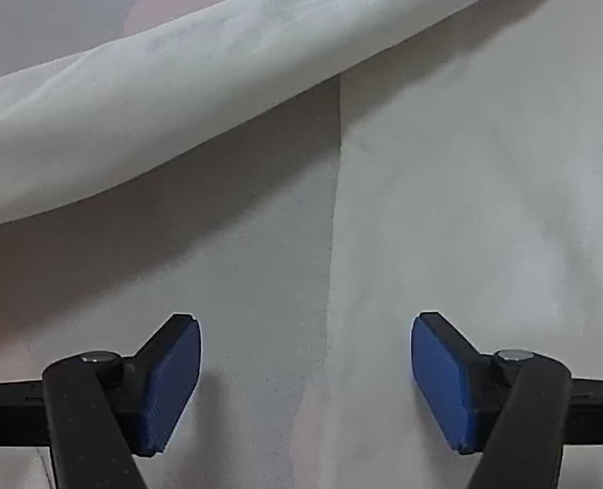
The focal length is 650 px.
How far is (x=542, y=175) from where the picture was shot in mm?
197

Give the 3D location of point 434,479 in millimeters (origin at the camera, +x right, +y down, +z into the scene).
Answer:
(34, 61, 159)

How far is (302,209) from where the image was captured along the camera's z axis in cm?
20.6

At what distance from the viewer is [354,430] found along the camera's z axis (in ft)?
0.56

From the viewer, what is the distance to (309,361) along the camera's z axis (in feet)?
0.59

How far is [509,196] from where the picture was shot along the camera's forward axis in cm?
19.6

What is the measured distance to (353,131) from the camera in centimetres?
21.7

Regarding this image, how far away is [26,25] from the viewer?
280mm

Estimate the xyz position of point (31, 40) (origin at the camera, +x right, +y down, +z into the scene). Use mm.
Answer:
(-125, -91, 273)

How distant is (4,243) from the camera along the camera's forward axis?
21.8 cm

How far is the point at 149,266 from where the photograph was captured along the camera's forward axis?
0.671ft

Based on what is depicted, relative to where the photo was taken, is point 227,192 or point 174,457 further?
point 227,192

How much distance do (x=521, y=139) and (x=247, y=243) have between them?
0.10m

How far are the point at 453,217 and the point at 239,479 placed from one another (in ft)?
0.32

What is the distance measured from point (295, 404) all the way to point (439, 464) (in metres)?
0.04

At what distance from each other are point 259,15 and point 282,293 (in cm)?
8.3

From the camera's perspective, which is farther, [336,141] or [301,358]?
[336,141]

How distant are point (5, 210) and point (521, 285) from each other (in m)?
0.15

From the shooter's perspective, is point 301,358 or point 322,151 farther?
point 322,151

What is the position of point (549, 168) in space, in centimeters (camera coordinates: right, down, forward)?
(7.9, -2.3, 19.8)

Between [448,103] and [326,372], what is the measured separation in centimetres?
10.1
